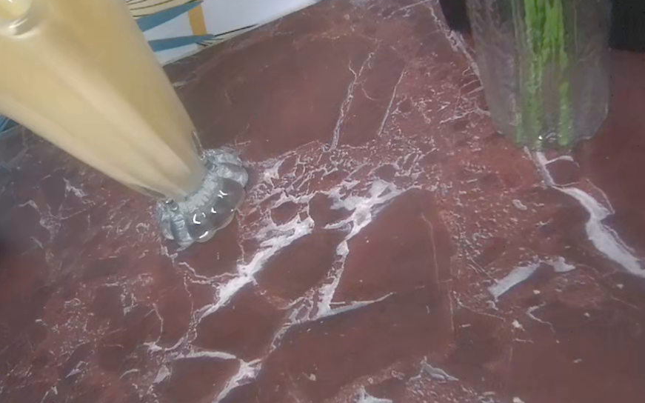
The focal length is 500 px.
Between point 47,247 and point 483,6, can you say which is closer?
point 483,6

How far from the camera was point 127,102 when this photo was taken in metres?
0.33

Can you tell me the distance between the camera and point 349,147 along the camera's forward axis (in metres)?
0.42

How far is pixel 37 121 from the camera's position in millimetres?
305

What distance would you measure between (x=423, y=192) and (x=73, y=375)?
12.52 inches

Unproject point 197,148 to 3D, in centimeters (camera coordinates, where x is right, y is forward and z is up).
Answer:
(-10.3, 40.6, 4.1)

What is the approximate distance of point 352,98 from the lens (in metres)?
0.45

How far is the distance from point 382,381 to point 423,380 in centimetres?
2.6

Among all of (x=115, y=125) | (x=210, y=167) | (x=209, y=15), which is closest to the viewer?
(x=115, y=125)

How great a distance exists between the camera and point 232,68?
550mm

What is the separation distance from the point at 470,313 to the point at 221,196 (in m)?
0.23

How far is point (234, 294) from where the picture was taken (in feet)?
1.28

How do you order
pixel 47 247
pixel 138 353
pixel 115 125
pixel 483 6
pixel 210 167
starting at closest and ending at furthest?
pixel 483 6, pixel 115 125, pixel 138 353, pixel 210 167, pixel 47 247

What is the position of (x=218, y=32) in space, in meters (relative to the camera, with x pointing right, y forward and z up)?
(-0.132, 0.617, 0.197)

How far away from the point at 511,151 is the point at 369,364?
0.564ft

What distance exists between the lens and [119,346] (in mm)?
408

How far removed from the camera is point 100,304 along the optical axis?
442mm

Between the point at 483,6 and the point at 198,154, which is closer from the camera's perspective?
the point at 483,6

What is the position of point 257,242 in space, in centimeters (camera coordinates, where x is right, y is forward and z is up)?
(-5.5, 40.9, -3.1)

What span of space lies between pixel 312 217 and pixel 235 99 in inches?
7.17

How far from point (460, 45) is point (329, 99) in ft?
0.40

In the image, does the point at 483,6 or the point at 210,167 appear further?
the point at 210,167

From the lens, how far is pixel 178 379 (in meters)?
0.37
